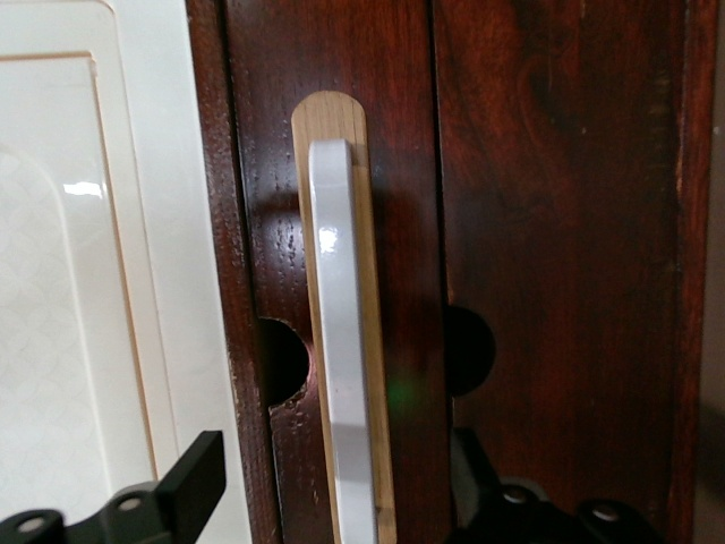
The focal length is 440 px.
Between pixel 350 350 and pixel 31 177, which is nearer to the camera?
pixel 350 350

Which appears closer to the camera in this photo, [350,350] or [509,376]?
[350,350]

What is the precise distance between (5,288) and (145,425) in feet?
0.277

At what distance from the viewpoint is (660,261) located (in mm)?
183

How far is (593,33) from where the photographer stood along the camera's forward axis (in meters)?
0.165

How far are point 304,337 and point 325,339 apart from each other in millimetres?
35

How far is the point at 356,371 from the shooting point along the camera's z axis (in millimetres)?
160

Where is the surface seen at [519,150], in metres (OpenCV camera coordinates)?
(0.061, -0.051, 0.174)

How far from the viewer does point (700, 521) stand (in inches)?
7.87

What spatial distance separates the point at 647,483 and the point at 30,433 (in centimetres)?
28.7

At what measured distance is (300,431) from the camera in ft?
0.653

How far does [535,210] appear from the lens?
0.583 feet

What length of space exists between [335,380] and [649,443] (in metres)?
0.151

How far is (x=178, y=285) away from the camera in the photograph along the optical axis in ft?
0.616

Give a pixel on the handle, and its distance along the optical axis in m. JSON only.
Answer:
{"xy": [347, 373], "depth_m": 0.160}

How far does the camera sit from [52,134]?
177 millimetres

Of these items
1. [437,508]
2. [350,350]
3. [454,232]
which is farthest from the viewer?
[437,508]

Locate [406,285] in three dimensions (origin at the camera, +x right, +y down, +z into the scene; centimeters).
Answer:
(1.7, 0.3, 18.3)
